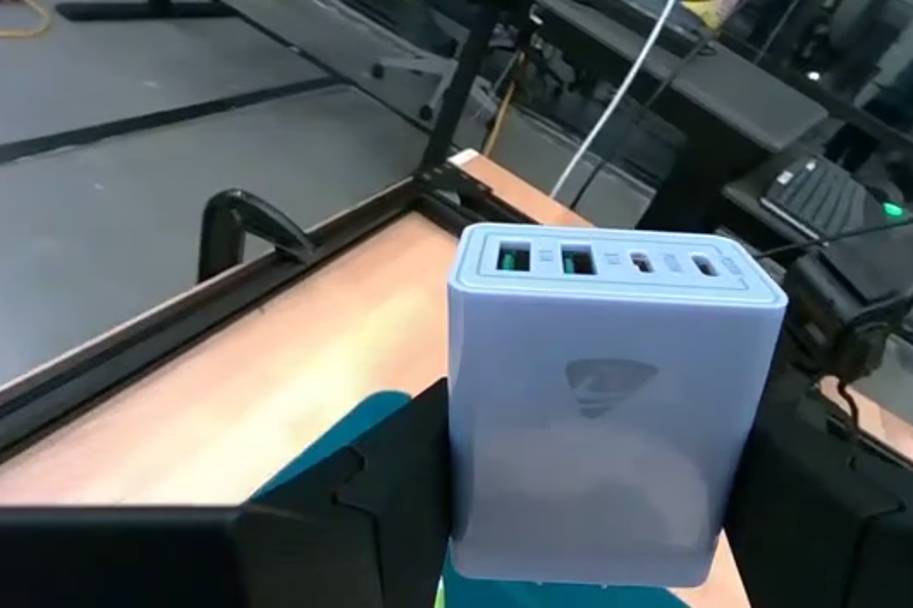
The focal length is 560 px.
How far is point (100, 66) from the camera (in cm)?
189.8
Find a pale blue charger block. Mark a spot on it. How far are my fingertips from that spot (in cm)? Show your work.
Where the fingertips would meet: pixel (579, 401), depth: about 11.0 cm
Pale blue charger block: pixel (609, 385), depth: about 7.9 cm
Forward = object depth - fingertip depth = 7.9 - 11.0 = -3.1 cm
Right of the fingertips: about 0.2 cm
Down from the fingertips: about -0.7 cm
Straight-line distance = sqrt(forward^2 + right^2 + down^2) = sqrt((-3.1)^2 + 0.2^2 + (-0.7)^2) = 3.2 cm
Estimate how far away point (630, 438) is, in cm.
8.3
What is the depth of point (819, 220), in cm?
77.8
